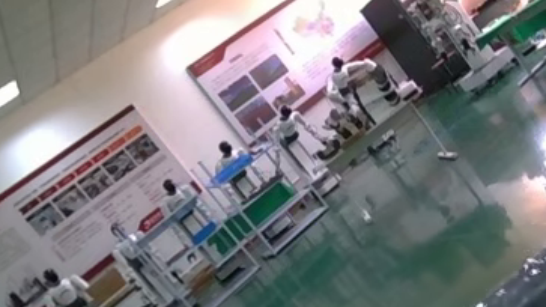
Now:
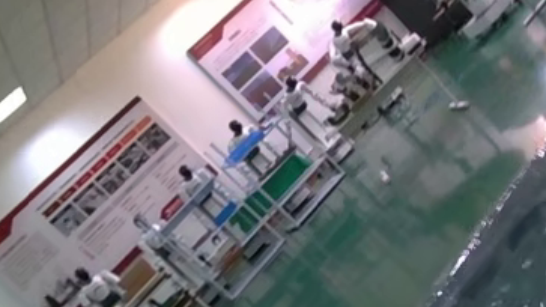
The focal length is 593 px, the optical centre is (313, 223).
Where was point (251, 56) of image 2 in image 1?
[250, 80]
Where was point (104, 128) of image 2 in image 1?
[94, 132]
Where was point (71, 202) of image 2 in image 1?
[50, 201]
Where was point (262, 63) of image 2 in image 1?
[259, 89]
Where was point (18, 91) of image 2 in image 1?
[12, 84]
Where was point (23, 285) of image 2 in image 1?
out of view
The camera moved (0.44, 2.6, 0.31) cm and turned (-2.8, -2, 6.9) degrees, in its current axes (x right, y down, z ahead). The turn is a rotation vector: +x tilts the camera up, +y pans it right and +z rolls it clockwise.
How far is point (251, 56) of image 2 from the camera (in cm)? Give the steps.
In image 1: (250, 80)
Lens distortion: small
Corrected for the turn = (250, 80) rotated by (2.8, 2, -6.9) degrees = (252, 57)
Shift in x = 252 − 251 = 1 px, too small to triangulate
Estimated depth ≈ 778.6 cm
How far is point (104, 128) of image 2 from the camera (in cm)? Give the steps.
In image 1: (94, 132)
Lens distortion: small
Corrected for the turn = (94, 132) rotated by (2.8, 2, -6.9) degrees = (105, 129)
Shift in x = 105 − 104 = 1 px, too small to triangulate
Estimated depth ≈ 747.7 cm
